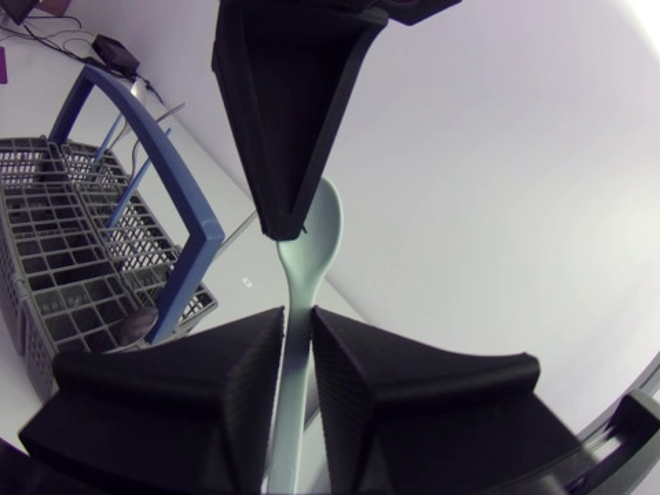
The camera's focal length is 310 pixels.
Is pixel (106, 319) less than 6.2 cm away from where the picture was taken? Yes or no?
no
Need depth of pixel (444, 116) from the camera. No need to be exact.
approximately 64 cm
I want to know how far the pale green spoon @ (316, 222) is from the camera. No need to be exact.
approximately 12 cm
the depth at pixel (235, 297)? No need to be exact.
approximately 46 cm
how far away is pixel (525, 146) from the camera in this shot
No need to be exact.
approximately 59 cm
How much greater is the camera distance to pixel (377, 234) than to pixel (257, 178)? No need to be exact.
approximately 64 cm
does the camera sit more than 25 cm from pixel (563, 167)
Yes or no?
yes
